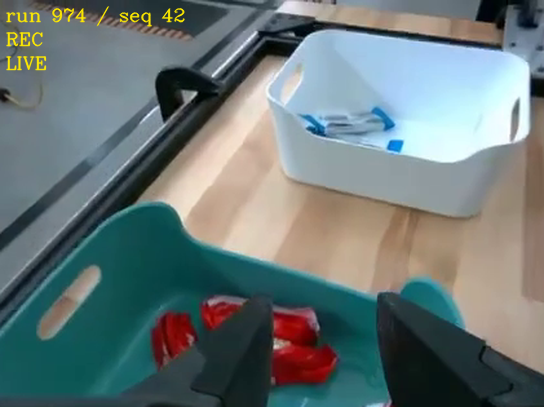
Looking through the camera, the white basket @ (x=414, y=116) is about 42 centimetres away.
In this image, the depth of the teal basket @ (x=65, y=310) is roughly 24 centimetres.
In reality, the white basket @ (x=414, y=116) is 18 centimetres wide.
